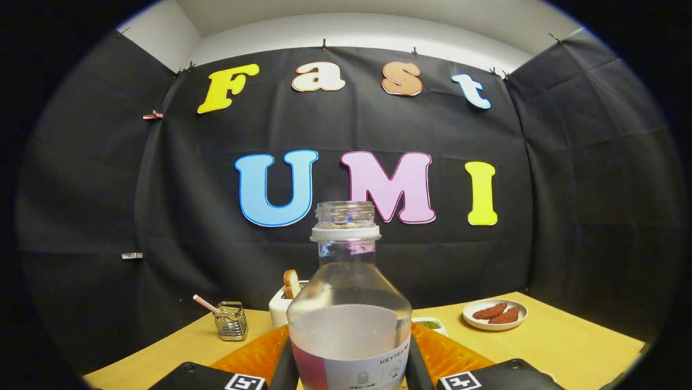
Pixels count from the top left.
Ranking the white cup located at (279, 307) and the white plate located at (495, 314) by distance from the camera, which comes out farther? the white plate
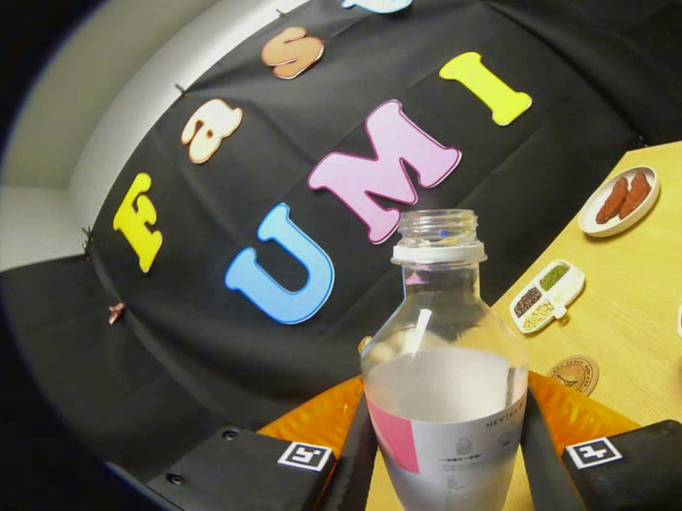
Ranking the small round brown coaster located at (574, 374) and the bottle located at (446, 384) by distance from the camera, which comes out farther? the small round brown coaster
